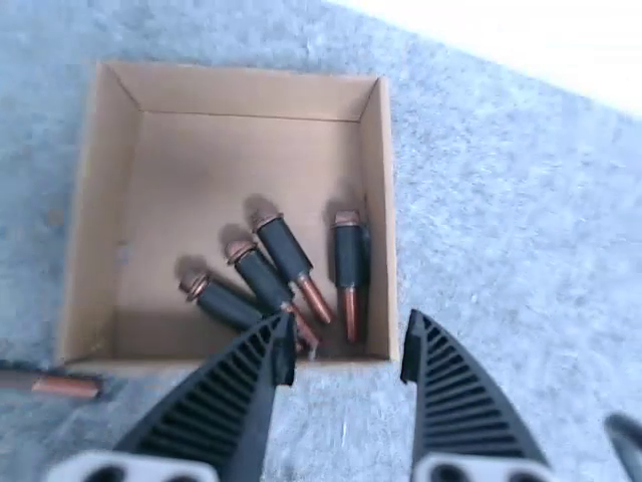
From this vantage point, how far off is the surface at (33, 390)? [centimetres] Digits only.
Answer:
24.1
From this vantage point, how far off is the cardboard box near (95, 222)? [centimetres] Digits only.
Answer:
22.2
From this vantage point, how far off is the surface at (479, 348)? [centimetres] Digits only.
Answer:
27.0
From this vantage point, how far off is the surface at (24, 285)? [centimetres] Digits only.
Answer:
25.3
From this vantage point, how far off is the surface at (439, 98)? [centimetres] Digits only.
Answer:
30.6
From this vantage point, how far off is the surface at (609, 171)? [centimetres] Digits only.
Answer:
30.7
